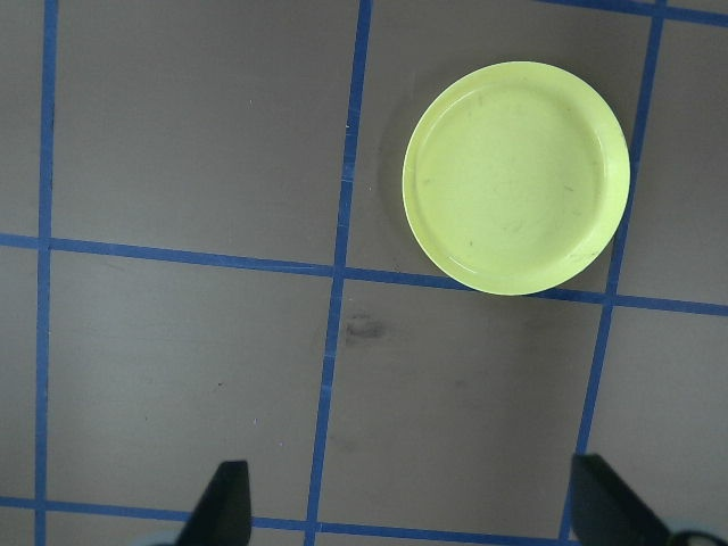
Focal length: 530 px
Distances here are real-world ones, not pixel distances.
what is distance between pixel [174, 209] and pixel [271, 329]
~5.1 in
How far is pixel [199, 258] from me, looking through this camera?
~17.5 in
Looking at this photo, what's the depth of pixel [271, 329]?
~18.0 in
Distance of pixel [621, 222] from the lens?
~17.8 in
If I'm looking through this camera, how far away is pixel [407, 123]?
~17.0 in
